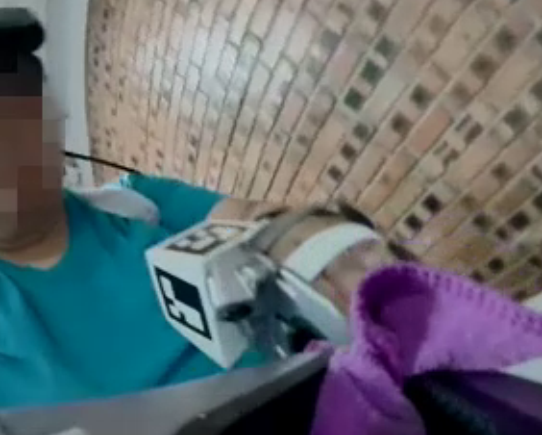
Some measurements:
> Tell me the distance from the camera to the spot at (x=539, y=305). (in meters) Answer in a sentence.
The depth is 0.233 metres.
> camera to the spot at (x=291, y=116) distance pls
(in meters) Tell me briefly.
0.731 metres, roughly.
> Check the photo: how much farther is the spot at (x=221, y=37) than the spot at (x=475, y=24) (meters)? Answer in a sentence.
The gap is 0.373 metres.
> So how far away from us is the spot at (x=223, y=281) in this picture (meters)? Tell me briefly.
Close to 0.171 metres.
> Between the spot at (x=531, y=47) and the spot at (x=354, y=203), what's closest to the camera? Answer in a sentence.
The spot at (x=531, y=47) is closer.
> The spot at (x=354, y=203) from the spot at (x=475, y=24), distance (meters)? Tell me briefly.
Roughly 0.503 metres in a straight line.
> how far is it the spot at (x=223, y=281) to the spot at (x=531, y=47)
(in meters) Tell me briefly.
About 0.592 metres.
